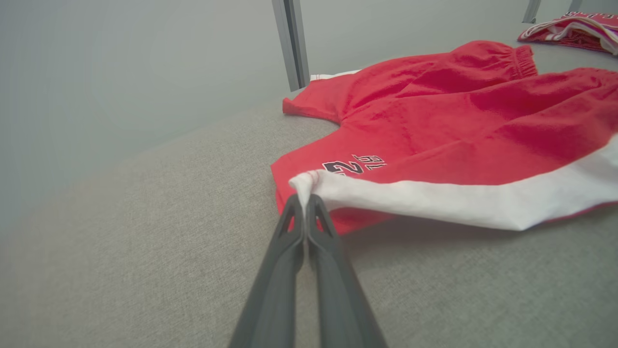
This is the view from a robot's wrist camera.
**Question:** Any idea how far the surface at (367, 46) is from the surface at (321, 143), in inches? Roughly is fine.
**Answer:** 26 in.

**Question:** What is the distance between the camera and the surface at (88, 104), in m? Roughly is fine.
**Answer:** 0.51 m.

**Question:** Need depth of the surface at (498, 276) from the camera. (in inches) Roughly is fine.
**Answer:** 6 in.

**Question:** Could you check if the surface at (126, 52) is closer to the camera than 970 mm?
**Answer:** Yes.

